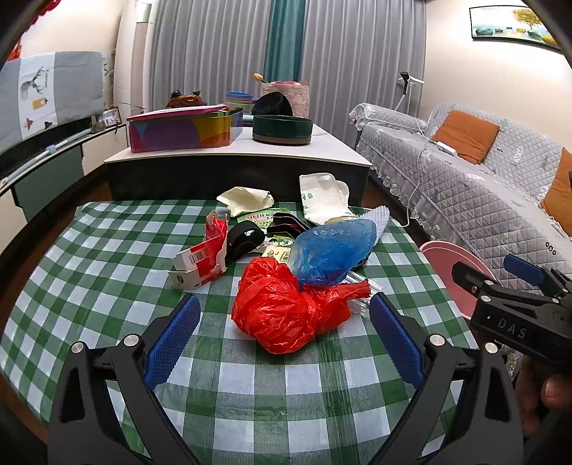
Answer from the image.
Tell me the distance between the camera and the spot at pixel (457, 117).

about 109.9 centimeters

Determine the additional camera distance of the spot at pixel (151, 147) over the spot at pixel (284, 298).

about 21.2 centimeters

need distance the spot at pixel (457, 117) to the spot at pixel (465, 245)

about 120.2 centimeters

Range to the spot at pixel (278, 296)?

about 17.2 centimeters

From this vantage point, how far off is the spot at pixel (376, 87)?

about 179.1 centimeters

